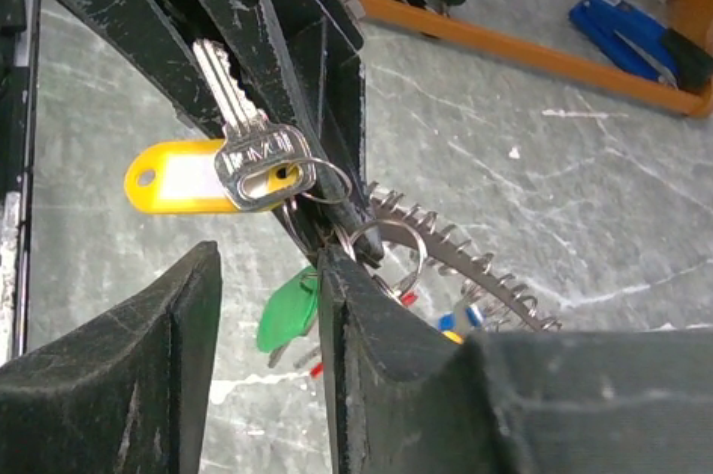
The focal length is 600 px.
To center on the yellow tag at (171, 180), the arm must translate left.
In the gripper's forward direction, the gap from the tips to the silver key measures 0.022 metres.
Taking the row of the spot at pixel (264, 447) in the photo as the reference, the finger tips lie above it.
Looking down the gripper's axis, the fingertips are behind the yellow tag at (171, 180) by 0.019 metres.
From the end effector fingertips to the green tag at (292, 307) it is 0.033 metres.
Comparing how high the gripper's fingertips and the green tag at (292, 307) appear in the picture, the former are higher.
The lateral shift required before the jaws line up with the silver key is 0.005 metres left.
